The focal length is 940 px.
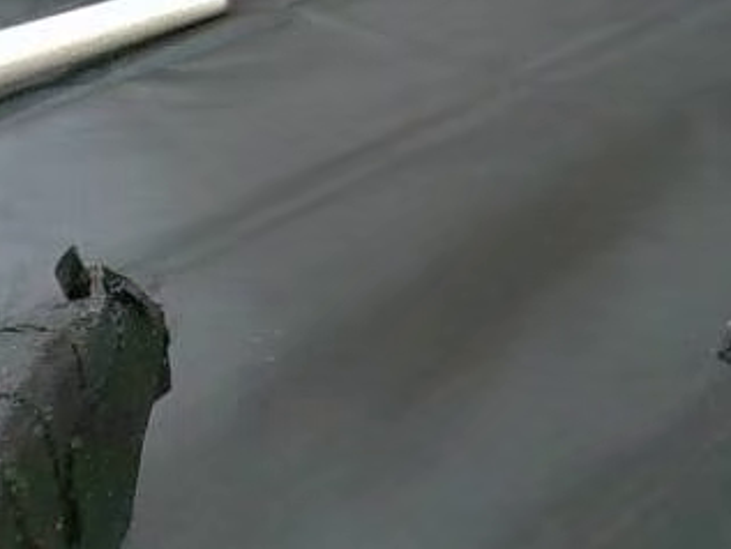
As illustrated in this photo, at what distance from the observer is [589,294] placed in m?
0.32

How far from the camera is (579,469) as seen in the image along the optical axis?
26.2 cm

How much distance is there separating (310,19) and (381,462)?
374 mm

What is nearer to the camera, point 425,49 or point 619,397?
point 619,397

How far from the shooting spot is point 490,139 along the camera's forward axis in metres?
0.42

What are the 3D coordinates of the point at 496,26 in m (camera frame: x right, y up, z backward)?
(0.076, 0.143, -0.532)

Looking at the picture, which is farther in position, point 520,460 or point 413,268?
point 413,268

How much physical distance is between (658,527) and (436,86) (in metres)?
0.29

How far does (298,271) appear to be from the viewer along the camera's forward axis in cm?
36.0

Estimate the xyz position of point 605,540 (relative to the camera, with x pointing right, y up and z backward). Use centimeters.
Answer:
(6.1, -6.8, -24.2)

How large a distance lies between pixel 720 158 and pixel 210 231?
213 millimetres

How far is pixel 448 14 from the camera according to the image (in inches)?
22.02

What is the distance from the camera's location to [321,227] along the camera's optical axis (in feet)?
1.26

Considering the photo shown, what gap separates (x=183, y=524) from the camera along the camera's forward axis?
26.6 centimetres

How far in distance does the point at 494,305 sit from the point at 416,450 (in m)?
0.07

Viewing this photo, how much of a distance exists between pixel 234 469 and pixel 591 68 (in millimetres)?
294

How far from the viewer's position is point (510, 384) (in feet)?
0.96

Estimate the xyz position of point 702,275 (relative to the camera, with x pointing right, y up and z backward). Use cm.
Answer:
(11.6, 0.0, -32.2)

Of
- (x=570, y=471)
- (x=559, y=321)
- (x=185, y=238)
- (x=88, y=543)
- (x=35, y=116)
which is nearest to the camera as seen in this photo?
(x=88, y=543)

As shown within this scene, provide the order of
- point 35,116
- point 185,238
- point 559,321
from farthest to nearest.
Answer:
point 35,116, point 185,238, point 559,321

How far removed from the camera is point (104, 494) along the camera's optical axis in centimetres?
8.7

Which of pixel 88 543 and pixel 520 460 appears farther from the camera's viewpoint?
pixel 520 460

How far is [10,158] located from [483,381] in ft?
0.96
